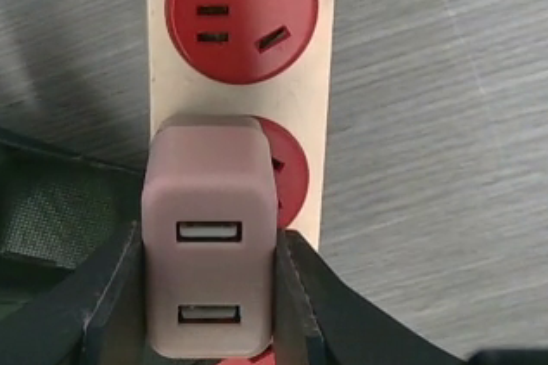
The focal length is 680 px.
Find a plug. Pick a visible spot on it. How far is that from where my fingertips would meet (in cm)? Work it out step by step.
Where the fingertips would meet: at (211, 243), depth ≈ 14.9 cm
Plug: at (208, 204), depth ≈ 12.4 cm
Forward = object depth - fingertip depth = 12.4 - 14.9 = -2.5 cm
Right of the fingertips ≈ 0.0 cm
Down from the fingertips ≈ -1.0 cm
Distance = √(forward² + right² + down²) = √((-2.5)² + 0.0² + (-1.0)²) = 2.7 cm
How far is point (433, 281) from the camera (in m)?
0.236
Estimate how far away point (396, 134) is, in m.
0.227
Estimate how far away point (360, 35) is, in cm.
22.1
